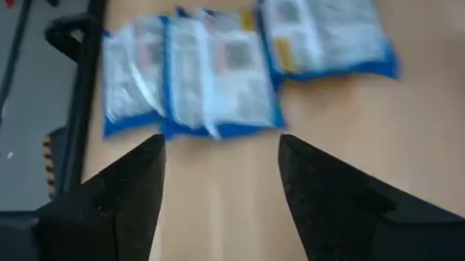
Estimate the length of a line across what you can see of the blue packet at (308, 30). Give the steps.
Real size ≈ 9.7 cm
Edges: (267, 43), (376, 10)
Size in pixels = sqrt((376 - 267)^2 + (43 - 10)^2) = 114 px
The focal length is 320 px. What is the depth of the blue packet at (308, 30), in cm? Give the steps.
Distance from the camera = focal length * real size / size in pixels = 320 * 9.7 / 114 = 27.2 cm
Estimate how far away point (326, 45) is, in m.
0.281
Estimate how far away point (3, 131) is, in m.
1.678
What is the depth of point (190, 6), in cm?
40.5
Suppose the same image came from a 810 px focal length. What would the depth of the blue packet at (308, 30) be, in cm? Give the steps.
Distance from the camera = focal length * real size / size in pixels = 810 * 9.7 / 114 = 68.9 cm
